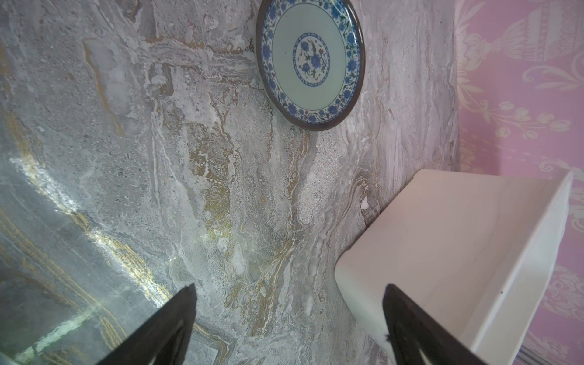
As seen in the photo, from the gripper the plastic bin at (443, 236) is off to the right.
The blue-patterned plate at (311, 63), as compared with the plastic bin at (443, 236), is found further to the left in the image.
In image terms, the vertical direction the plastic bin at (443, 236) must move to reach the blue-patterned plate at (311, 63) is up.
